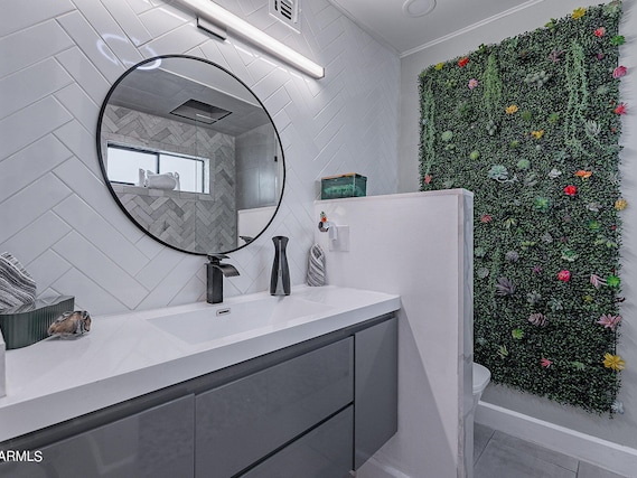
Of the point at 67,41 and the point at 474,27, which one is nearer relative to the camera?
the point at 67,41

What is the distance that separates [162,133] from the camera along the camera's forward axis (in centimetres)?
126

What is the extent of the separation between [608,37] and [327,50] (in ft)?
4.90

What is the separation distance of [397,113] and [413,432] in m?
2.18

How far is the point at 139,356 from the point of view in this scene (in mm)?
759

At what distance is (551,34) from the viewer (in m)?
1.89

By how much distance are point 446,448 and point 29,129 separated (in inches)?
74.4

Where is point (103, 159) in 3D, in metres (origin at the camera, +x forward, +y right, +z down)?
(1.12, -0.73, -0.27)

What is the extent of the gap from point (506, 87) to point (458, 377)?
177 cm

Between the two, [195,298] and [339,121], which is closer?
[195,298]

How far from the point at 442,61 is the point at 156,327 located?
97.9 inches

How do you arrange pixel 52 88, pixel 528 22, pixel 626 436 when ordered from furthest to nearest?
pixel 528 22, pixel 626 436, pixel 52 88

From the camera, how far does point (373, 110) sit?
2.33m

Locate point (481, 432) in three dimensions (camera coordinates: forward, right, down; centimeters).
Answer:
(201, 100, 119)

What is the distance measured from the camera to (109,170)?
113 cm

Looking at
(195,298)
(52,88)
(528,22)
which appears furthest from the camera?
(528,22)

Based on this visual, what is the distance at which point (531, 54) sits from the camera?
196 cm

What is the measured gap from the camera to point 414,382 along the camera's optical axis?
4.81ft

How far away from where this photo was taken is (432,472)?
142cm

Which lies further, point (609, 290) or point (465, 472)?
point (609, 290)

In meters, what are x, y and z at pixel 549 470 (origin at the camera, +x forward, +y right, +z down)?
(1.69, 1.19, 1.20)

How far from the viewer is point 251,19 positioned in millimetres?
1556

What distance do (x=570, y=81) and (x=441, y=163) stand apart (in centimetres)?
80
